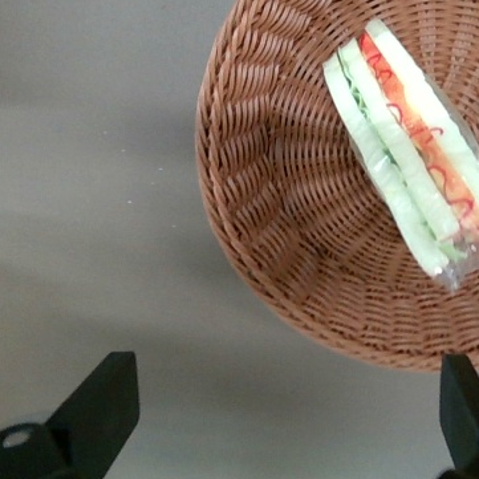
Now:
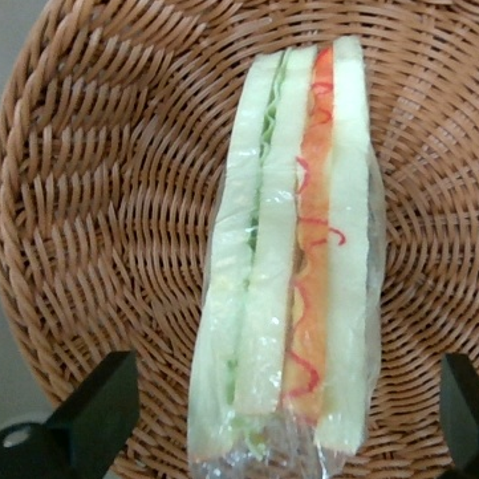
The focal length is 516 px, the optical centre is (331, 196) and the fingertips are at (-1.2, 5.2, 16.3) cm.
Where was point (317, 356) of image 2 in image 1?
[464, 192]
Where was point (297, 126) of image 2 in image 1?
[375, 88]
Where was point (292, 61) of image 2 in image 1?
[345, 55]
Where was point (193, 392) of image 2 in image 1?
[412, 245]
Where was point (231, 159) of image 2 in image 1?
[350, 128]
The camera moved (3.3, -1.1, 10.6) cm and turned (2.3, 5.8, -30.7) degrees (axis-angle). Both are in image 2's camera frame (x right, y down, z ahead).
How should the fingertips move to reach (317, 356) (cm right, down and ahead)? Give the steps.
Match in image 1: (464, 192)
Lens distortion: small
Without the rotation = (464, 192) rotated by (-2.3, -5.8, 30.7) degrees = (391, 265)
Parallax in y = 265 − 356 = -91 px
Pixels from centre = 265 − 196 = 69 px
Depth = (focal length × move down − pixels from centre × move ahead) / parallax = (516 × (-1.1) − 69 × 10.6) / (-91) = (-567.6 − 731.4) / (-91) = -1299 / (-91) = 14.3 cm
Right of the camera = (x − centre x) × depth / focal length = (317 − 331) × 14.3 / 516 = -0.4 cm
Down from the camera = (y − centre y) × depth / focal length = (356 − 196) × 14.3 / 516 = 4.4 cm
From the fingertips = (right, down, depth) − fingertips = (-0.4, 4.4, 14.3) − (-1.2, 5.2, 16.3) = (0.8, -0.8, -2.0) cm
Would closing now pinch that exact spot? maybe
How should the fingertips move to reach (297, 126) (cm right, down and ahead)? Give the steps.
Match in image 1: (375, 88)
Lens distortion: small
Without the rotation = (375, 88) rotated by (-2.3, -5.8, 30.7) degrees = (368, 133)
Parallax in x = 368 − 297 = 71 px
Pixels from centre = 368 − 331 = 37 px
Depth = (focal length × move right − pixels from centre × move ahead) / parallax = (516 × 3.3 − 37 × 10.6) / 71 = (1702.8 − 392.2) / 71 = 1310.6 / 71 = 18.5 cm
Right of the camera = (x − centre x) × depth / focal length = (297 − 331) × 18.5 / 516 = -1.2 cm
Down from the camera = (y − centre y) × depth / focal length = (126 − 196) × 18.5 / 516 = -2.5 cm
From the fingertips = (right, down, depth) − fingertips = (-1.2, -2.5, 18.5) − (-1.2, 5.2, 16.3) = (0.0, -7.7, 2.2) cm
Would closing now pinch that exact spot? no
